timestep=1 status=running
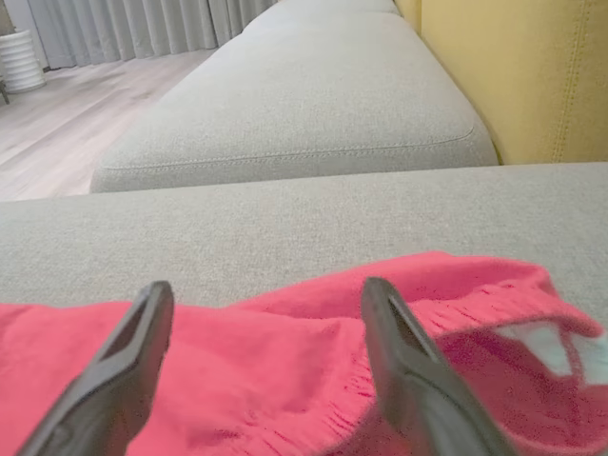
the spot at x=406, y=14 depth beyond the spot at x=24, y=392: 1569 mm
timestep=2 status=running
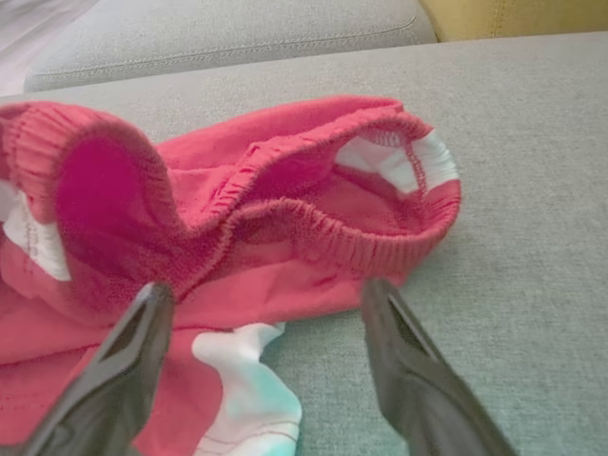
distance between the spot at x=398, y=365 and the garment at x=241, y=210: 94 mm
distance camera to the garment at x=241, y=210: 163 mm
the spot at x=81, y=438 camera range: 65 mm
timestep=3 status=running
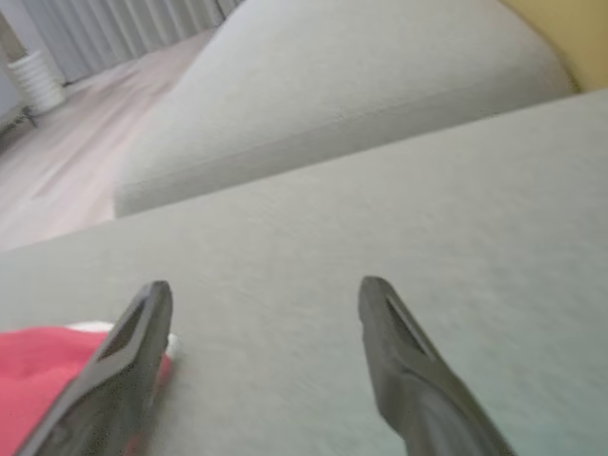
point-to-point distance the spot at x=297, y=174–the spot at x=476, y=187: 132 mm
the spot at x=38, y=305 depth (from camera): 307 mm
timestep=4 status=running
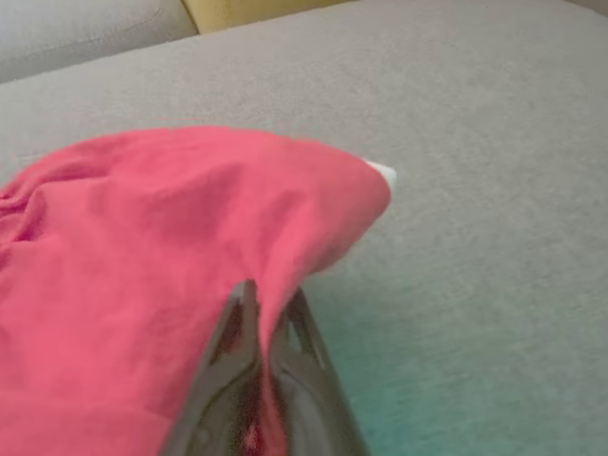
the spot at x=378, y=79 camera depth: 293 mm
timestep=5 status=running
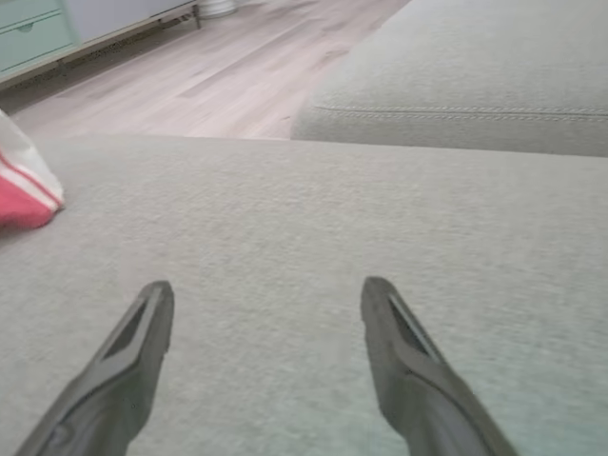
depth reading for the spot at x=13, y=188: 272 mm
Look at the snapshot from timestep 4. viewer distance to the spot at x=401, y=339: 166 mm
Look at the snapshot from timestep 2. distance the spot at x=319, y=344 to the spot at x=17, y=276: 101 mm
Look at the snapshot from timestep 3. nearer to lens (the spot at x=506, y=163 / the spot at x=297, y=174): the spot at x=506, y=163
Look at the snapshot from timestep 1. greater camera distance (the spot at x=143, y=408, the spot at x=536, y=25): the spot at x=536, y=25
